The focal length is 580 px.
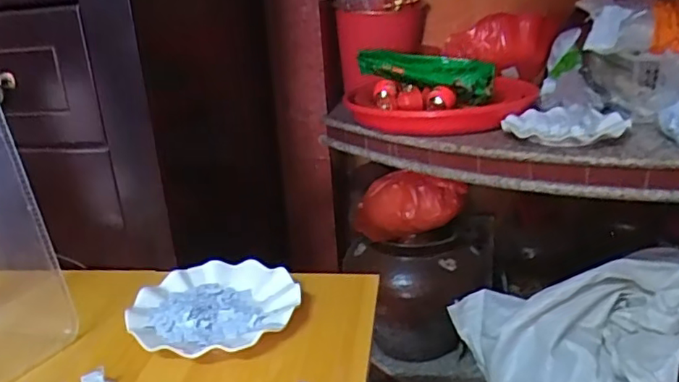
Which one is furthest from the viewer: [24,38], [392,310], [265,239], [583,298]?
[265,239]

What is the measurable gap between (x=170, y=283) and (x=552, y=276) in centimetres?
97.5

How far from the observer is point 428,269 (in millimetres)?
1157

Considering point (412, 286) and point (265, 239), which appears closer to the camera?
point (412, 286)

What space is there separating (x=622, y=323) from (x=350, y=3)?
0.79 meters

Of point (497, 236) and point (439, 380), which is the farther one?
point (497, 236)

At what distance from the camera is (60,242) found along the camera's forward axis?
30.95 inches

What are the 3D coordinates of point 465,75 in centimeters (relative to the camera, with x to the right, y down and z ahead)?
(22.6, -20.8, 104.5)

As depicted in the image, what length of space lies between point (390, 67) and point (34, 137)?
0.66m

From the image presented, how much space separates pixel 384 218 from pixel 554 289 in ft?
1.12

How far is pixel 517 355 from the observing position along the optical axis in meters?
1.02

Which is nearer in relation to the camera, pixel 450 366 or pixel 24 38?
pixel 24 38

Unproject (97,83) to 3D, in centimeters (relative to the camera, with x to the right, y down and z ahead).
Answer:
(-30.3, -13.5, 71.6)

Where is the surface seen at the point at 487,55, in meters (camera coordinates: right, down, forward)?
(0.294, -0.270, 1.154)

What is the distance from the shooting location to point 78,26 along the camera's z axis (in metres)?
0.68

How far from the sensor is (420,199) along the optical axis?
3.738ft

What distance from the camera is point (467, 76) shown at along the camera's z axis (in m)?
1.04

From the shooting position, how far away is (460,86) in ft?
3.41

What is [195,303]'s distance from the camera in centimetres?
65.3

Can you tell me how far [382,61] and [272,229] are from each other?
1.473 feet

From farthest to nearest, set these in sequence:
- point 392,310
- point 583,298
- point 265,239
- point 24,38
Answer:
1. point 265,239
2. point 392,310
3. point 583,298
4. point 24,38

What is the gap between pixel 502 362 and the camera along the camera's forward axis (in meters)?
1.03

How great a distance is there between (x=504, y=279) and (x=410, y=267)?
31.7cm
